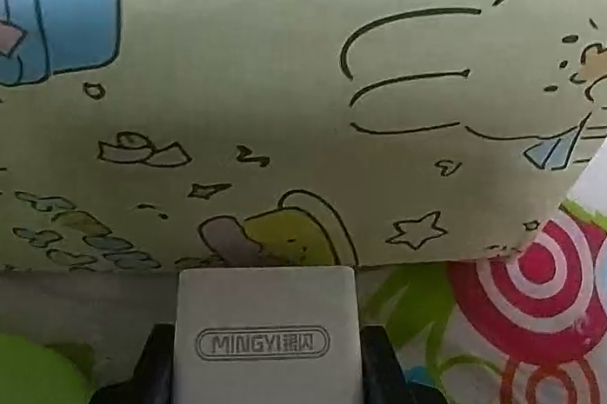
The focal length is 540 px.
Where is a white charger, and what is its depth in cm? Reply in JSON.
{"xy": [270, 374], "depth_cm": 10.1}
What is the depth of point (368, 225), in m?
0.11
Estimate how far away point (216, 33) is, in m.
0.06
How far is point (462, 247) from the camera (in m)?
0.12
